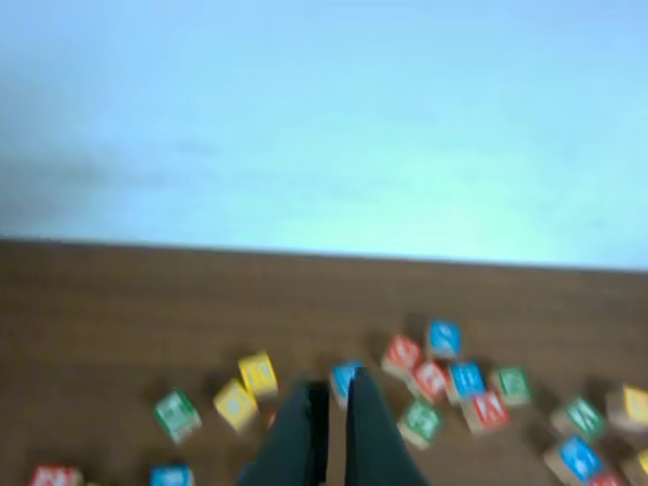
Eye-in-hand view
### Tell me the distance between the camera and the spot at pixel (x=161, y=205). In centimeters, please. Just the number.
47.9

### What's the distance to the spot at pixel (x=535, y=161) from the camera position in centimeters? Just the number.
42.4

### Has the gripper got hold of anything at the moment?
Nothing that can be seen

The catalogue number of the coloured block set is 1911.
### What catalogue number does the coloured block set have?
The coloured block set has catalogue number 1911.

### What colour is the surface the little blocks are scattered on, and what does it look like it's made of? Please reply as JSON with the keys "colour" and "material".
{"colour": "brown", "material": "wood"}

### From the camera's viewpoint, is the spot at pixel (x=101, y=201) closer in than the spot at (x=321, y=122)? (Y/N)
N

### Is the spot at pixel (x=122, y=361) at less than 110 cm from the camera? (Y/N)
Y

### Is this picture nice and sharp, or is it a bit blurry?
The picture is quite blurry, so the markings on the blocks are hard to read.

